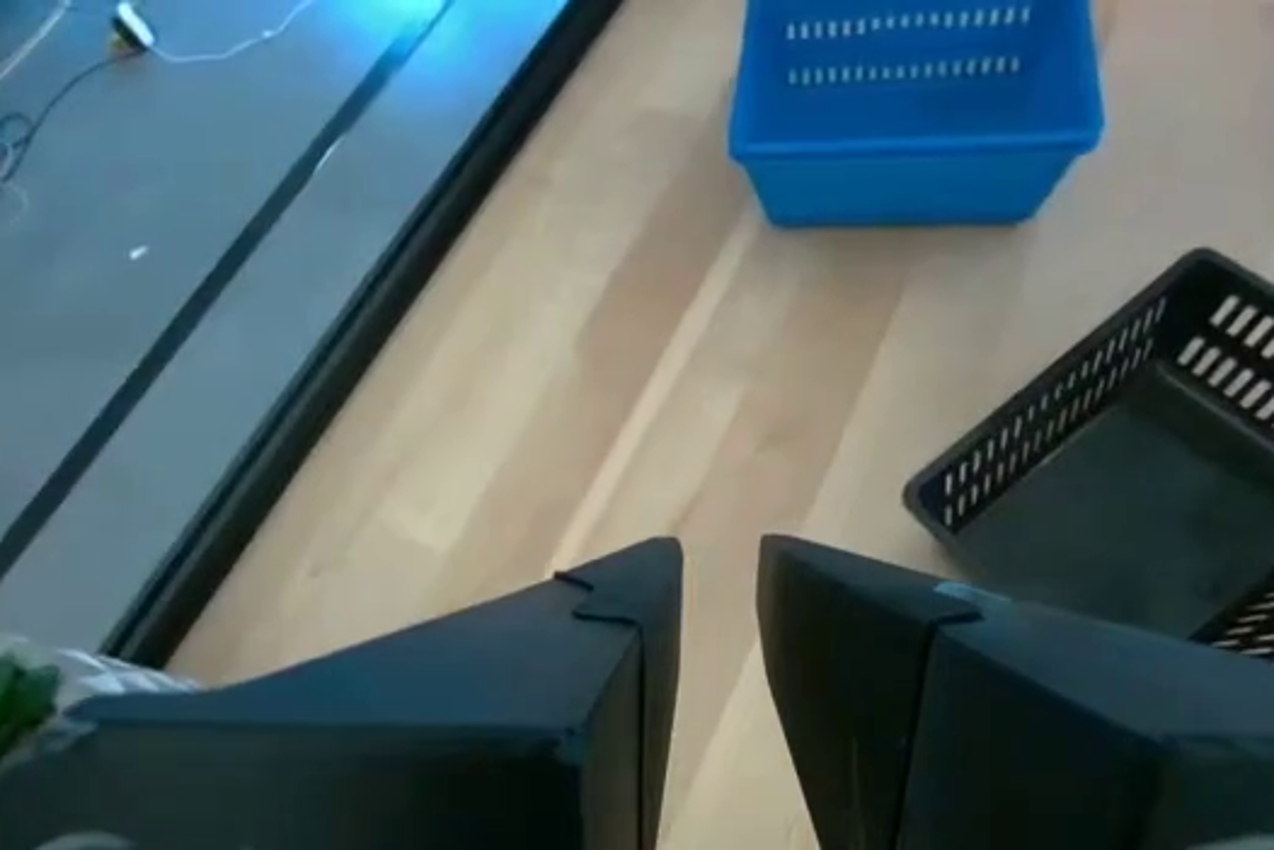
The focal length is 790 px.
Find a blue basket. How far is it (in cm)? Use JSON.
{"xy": [919, 112], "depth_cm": 42.6}
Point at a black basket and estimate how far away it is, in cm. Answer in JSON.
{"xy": [1178, 495], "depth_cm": 30.0}
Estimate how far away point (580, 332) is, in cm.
40.2
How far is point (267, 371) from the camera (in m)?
1.429
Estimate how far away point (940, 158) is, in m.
0.345
